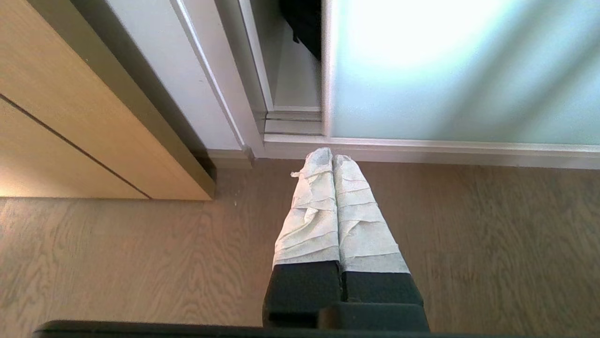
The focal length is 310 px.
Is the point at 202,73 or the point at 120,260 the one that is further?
the point at 120,260

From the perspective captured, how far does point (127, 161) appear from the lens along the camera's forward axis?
1.907 ft

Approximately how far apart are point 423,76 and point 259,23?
33.2 centimetres

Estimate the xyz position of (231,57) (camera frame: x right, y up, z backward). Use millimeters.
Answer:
(-115, 187, -496)

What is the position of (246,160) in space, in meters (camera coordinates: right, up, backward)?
(-0.139, 0.028, -0.764)

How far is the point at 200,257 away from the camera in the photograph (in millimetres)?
694

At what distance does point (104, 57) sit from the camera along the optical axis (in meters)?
0.38

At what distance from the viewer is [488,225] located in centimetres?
70.6

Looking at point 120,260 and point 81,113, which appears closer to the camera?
point 81,113

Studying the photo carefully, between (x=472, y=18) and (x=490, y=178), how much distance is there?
18.26 inches

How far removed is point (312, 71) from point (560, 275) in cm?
73.8

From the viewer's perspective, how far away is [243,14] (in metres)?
0.54

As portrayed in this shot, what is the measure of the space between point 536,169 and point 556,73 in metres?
0.34

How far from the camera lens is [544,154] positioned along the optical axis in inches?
28.58

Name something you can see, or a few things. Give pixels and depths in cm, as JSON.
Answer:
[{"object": "beige wooden cabinet", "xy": [70, 117], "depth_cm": 45.3}, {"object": "pale shelf board", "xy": [296, 80], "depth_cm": 78.8}, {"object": "brown wood-grain floor", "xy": [140, 263], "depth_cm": 69.5}]

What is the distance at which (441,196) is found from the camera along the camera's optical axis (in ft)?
2.43

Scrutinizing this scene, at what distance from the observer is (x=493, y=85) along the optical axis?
551 mm

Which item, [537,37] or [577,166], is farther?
[577,166]
